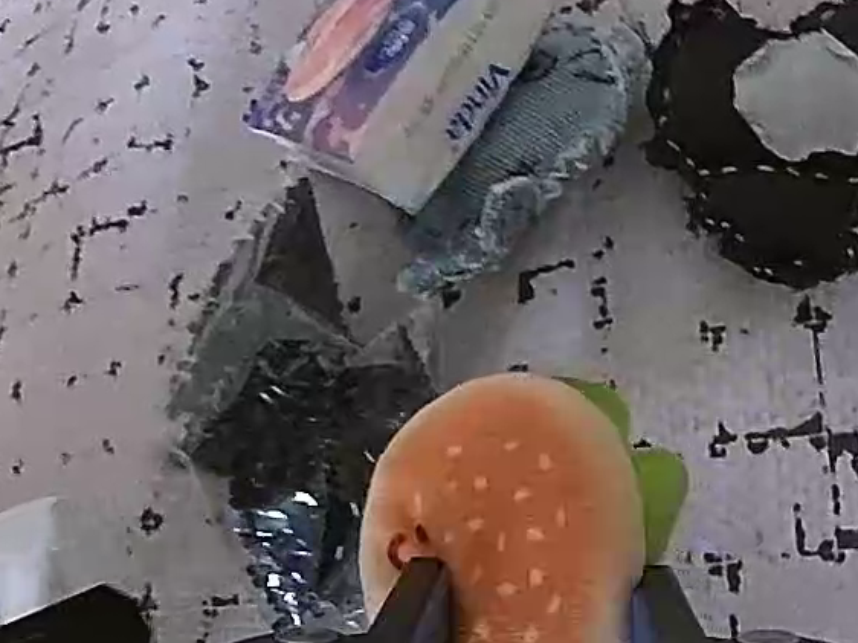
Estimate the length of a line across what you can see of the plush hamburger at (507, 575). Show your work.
Physical size ≈ 3.6 cm
Edge pixels: (362, 575), (640, 575)
Size in pixels = 640 − 362 = 278 px
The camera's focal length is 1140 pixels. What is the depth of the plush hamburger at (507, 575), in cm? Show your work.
Distance = focal length × physical size / size in pixels = 1140 × 3.6 / 278 = 14.8 cm
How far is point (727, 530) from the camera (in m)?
0.199
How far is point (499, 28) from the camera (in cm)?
21.9
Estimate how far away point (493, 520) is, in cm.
14.0
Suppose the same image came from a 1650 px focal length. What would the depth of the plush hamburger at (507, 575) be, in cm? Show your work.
Distance = focal length × physical size / size in pixels = 1650 × 3.6 / 278 = 21.4 cm
